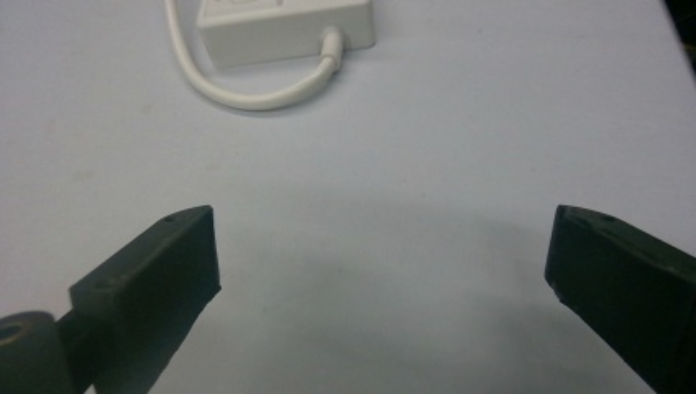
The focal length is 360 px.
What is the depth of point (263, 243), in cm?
13.0
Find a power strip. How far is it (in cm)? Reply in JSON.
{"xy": [255, 30], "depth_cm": 17.4}
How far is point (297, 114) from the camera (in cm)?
16.5
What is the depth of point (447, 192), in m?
0.135
